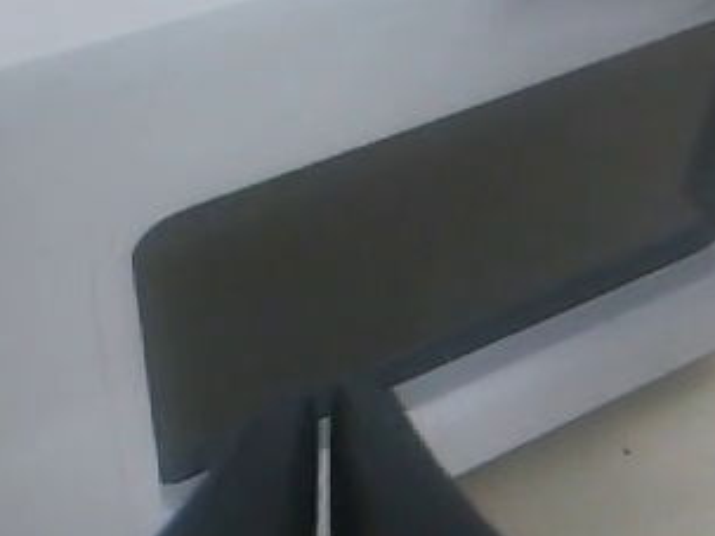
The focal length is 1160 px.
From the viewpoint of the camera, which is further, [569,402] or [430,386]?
[569,402]

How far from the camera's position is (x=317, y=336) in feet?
1.13

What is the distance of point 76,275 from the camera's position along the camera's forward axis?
0.26 metres

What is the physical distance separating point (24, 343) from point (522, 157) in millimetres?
149

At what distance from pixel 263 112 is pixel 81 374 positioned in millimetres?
83

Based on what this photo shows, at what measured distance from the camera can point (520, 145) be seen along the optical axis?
1.072 ft

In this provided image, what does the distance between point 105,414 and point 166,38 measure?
0.374 feet

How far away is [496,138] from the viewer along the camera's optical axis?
0.32m

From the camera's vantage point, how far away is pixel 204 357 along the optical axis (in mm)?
318

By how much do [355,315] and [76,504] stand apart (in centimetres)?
9.5

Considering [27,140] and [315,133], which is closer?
[27,140]

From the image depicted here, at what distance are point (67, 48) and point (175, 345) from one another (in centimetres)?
10.5

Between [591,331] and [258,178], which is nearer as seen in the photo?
[258,178]

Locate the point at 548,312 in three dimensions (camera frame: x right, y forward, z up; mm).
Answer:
(67, 411, -16)

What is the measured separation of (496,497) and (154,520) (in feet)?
0.51

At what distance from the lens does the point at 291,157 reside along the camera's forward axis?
0.27 meters

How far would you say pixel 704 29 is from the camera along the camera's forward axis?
1.082 ft

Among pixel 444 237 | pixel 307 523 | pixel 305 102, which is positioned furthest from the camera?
pixel 444 237

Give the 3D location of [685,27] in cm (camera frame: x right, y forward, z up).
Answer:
(8.7, 30.9, 6.4)

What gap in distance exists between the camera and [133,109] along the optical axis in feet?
0.77

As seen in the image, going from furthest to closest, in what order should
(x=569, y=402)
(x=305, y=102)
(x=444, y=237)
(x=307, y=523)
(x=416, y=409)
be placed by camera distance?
(x=569, y=402) > (x=416, y=409) > (x=444, y=237) > (x=305, y=102) > (x=307, y=523)

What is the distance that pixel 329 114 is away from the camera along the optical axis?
0.871 ft

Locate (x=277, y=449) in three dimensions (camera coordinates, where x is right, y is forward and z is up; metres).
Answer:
(-0.007, 0.098, -0.015)
